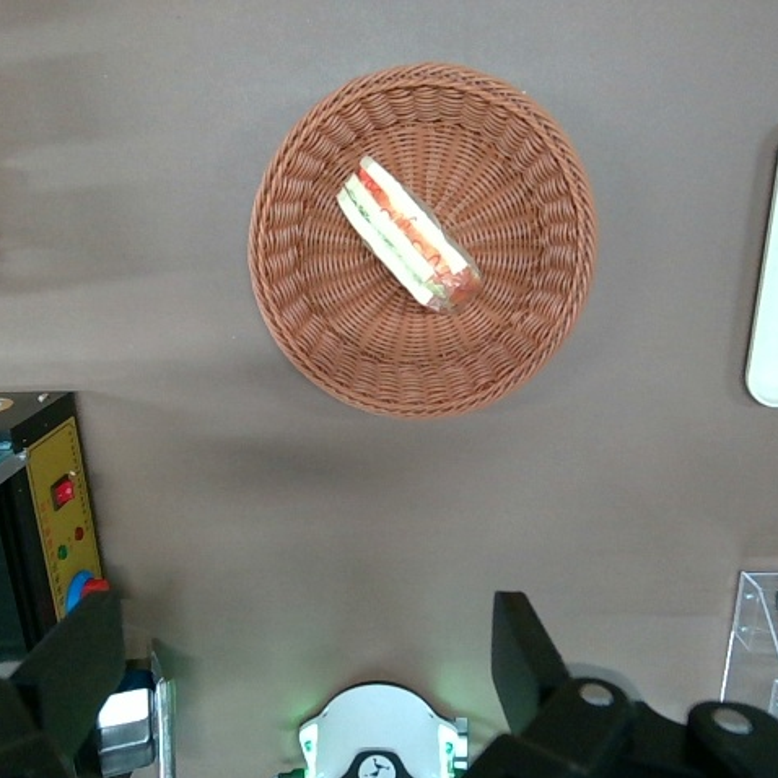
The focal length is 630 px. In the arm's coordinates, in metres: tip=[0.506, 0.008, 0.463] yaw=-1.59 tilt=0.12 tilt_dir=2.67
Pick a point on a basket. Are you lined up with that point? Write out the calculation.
Basket: at (321, 324)
Where the gripper would land: (368, 325)
Offset right in the picture ≈ -0.043 m
Offset up in the picture ≈ 0.001 m
Picture right, in the arm's axes = (cos(yaw), sin(yaw)) = (cos(-1.59), sin(-1.59)) = (-0.019, -1.000)
Picture up, in the arm's axes = (-sin(yaw), cos(yaw)) = (1.000, -0.019)
Move = offset right × picture right + offset up × picture up = -0.043 × (-0.019, -1.000) + 0.001 × (1.000, -0.019) = (0.002, 0.043) m
New position = tip + move = (0.506, 0.008) + (0.002, 0.043) = (0.508, 0.051) m
Distance to move = √(0.002² + 0.043²) = 0.043 m
Lined up (within 0.02 m)? 0.043 ≥ 0.02, so no
